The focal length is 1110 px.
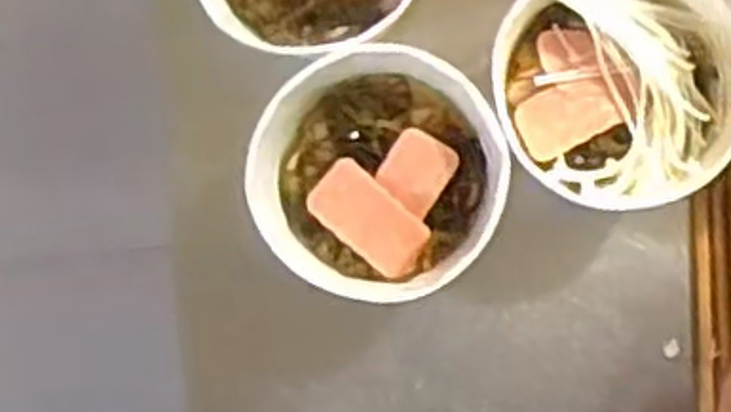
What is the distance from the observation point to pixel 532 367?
0.598 metres

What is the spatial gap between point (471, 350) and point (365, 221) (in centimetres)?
10.2

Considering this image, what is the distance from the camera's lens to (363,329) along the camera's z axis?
0.595 m

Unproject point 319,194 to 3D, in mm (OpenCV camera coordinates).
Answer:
(-22, -5, 543)

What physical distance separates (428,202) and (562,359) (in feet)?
0.406

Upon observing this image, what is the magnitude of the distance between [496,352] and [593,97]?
5.73 inches

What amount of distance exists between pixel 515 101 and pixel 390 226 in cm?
8.8

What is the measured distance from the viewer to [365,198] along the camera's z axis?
54.6 cm

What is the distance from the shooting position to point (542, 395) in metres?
0.597

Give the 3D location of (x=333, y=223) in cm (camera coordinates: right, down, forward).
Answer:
(-1.6, 0.8, 54.6)

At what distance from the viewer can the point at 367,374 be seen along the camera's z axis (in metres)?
0.596

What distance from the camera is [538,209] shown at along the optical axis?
59.9 cm

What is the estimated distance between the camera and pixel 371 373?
0.597 m

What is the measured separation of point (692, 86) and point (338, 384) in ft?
0.779

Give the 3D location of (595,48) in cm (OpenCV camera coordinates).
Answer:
(11.3, -7.7, 55.1)

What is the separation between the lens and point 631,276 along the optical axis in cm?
59.7

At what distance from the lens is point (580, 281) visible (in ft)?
1.966

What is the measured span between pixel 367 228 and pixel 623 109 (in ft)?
0.452
